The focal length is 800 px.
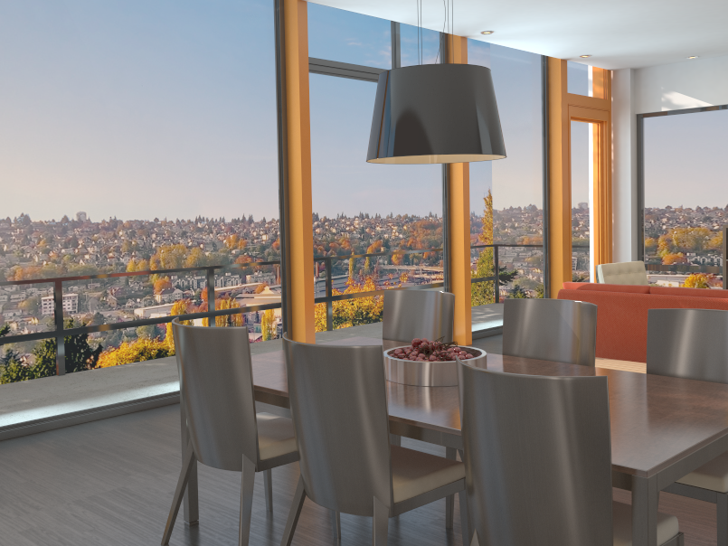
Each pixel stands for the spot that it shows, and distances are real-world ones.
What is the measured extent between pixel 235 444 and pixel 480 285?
5954 mm

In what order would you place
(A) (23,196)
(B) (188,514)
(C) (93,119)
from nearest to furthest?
(B) (188,514)
(A) (23,196)
(C) (93,119)

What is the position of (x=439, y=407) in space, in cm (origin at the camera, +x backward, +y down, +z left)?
(-281, 47, -26)

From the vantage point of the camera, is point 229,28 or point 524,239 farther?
point 524,239

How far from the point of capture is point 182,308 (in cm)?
602

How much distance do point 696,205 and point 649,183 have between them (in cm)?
66

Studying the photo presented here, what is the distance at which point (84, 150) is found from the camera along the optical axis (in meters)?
5.38

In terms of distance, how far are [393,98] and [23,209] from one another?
121 inches

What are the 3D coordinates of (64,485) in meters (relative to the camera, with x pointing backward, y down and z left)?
(-4.17, 1.11, 1.57)

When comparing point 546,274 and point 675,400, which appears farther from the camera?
point 546,274

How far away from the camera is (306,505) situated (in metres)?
3.86

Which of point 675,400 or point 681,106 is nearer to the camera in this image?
point 675,400

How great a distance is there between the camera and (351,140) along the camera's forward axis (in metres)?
7.27

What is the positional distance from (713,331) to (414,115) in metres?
1.50

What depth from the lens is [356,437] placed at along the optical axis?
2.64 meters

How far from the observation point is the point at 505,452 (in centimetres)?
217

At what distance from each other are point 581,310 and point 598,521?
1.68 m

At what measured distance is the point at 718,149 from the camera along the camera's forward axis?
387 inches

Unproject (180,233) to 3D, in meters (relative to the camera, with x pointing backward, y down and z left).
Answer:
(-5.98, -0.30, 1.38)

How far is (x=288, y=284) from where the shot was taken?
674 centimetres

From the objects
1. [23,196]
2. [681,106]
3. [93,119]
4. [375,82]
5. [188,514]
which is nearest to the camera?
[188,514]

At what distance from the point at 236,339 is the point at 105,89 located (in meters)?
3.14

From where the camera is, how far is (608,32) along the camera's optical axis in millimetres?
8101
